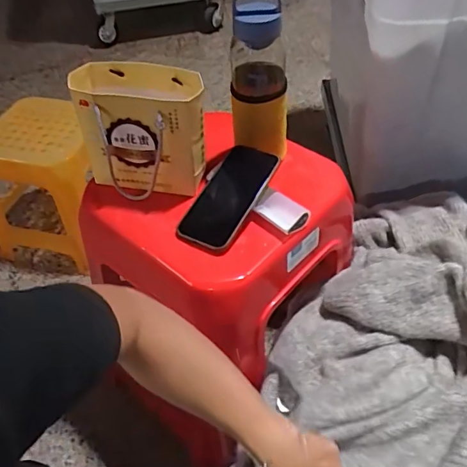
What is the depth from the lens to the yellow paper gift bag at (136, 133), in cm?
62.3
